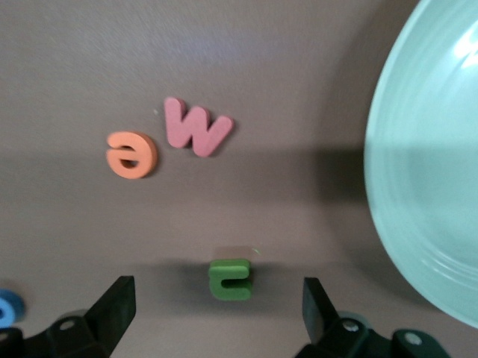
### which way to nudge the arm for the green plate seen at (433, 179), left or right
right

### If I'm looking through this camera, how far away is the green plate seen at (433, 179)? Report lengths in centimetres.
15

